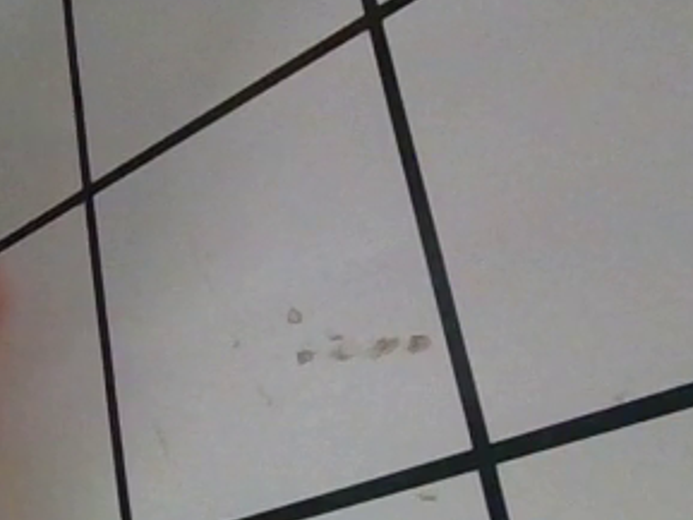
<question>Identify whichever of the point at (372, 178) and the point at (49, 178) lies farther from the camera. Use a full sentence.</question>
<answer>From the camera's viewpoint, the farther of the point at (372, 178) and the point at (49, 178) is the point at (49, 178).</answer>
<question>Say whether the point at (29, 267) is located less than 500 millimetres from the camera that shot this. Return a boolean.</question>
<answer>True</answer>
<question>Range to the point at (387, 281)? Use a full sentence.</question>
<answer>The point at (387, 281) has a depth from the camera of 199 millimetres.</answer>
<question>Which is closer: the point at (605, 121), the point at (310, 358)? Use a full sentence.</question>
<answer>Comparing how far the point at (605, 121) and the point at (310, 358) are from the camera, the nearer is the point at (605, 121).</answer>
<question>How far away does the point at (552, 327) sit from the point where this was shot? Use a full sentence.</question>
<answer>The depth of the point at (552, 327) is 176 millimetres.</answer>
